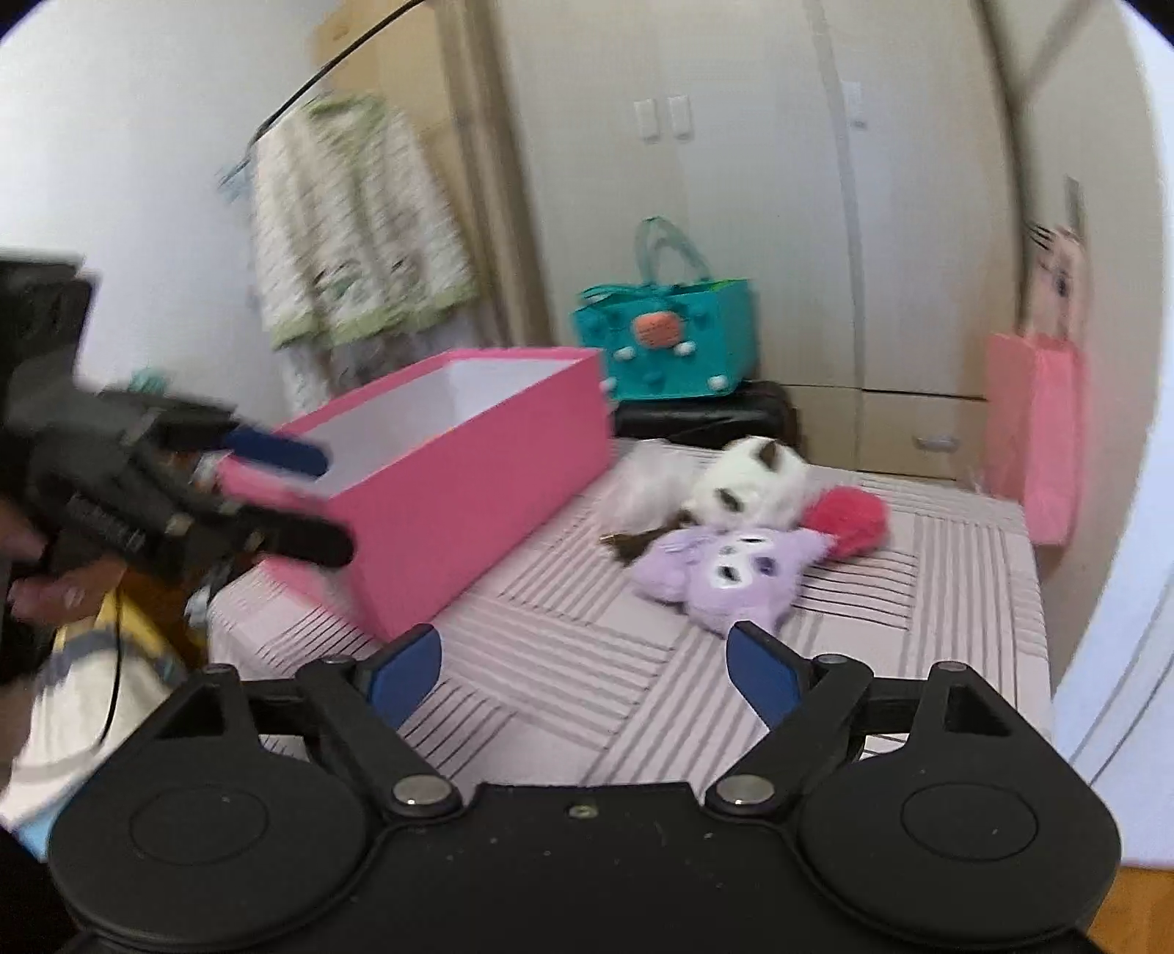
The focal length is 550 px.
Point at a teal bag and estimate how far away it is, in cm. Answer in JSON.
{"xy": [695, 346], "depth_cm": 95.3}
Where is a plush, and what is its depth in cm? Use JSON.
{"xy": [739, 574], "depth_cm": 29.5}
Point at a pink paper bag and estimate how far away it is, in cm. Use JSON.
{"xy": [1033, 369], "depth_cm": 50.1}
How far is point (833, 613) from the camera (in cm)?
30.2
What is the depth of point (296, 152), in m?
0.947
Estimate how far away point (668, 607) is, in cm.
33.2
